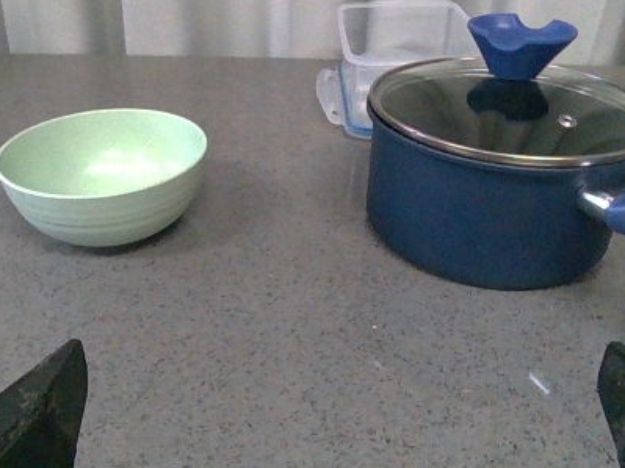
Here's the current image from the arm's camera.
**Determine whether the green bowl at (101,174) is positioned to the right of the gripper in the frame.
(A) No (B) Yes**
A

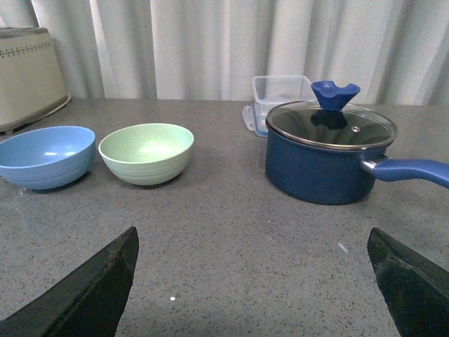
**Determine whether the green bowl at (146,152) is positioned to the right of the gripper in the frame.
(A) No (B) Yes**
A

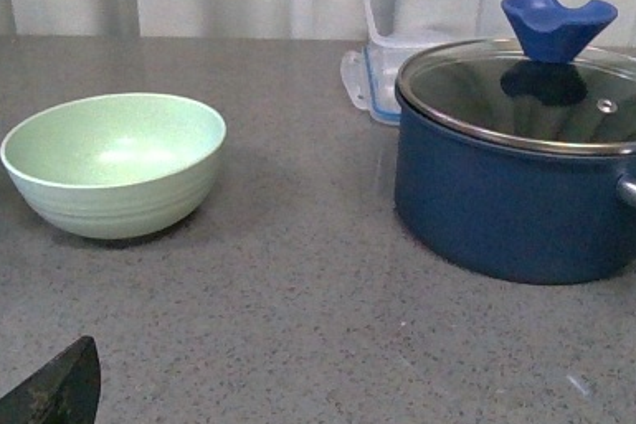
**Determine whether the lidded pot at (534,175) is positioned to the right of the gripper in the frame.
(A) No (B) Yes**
B

